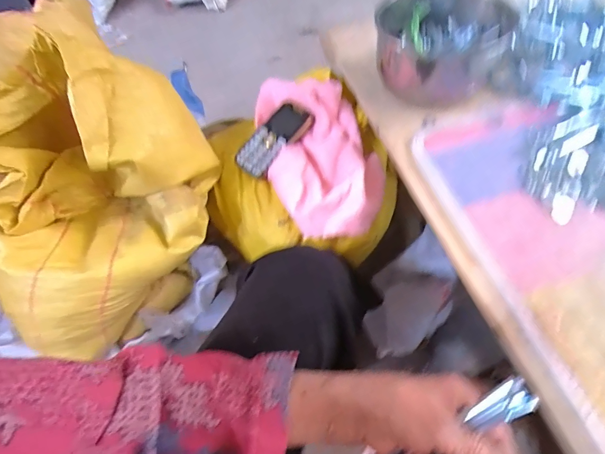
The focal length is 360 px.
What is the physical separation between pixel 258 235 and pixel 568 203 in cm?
36.9

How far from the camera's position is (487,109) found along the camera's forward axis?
45.4cm

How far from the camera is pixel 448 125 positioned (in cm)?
45.1

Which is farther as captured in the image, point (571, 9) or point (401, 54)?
point (571, 9)

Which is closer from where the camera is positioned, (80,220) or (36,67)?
(36,67)

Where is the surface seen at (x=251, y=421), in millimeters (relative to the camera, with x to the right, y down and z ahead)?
(-41, 159, 296)

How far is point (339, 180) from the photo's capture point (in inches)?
18.44

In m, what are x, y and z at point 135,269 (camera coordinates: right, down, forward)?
(-0.201, 0.051, 0.443)

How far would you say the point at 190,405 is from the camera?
1.023 feet

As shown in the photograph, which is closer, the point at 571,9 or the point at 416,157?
the point at 416,157

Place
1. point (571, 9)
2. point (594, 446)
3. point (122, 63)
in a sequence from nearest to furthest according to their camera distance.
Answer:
point (594, 446)
point (122, 63)
point (571, 9)

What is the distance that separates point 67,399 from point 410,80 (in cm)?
48.4

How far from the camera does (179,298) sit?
0.58 m

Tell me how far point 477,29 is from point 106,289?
1.899 feet

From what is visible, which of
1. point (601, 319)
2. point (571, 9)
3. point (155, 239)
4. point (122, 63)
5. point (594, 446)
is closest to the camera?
point (594, 446)

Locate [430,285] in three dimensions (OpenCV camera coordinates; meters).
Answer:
(0.208, 0.095, 0.578)

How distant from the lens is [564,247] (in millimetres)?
347

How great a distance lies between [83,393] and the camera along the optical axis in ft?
0.91

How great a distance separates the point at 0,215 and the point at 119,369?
0.884ft

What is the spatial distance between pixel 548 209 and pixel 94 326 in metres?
0.56

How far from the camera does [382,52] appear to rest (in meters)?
0.47

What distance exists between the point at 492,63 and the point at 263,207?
340 mm

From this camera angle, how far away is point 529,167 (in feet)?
1.32
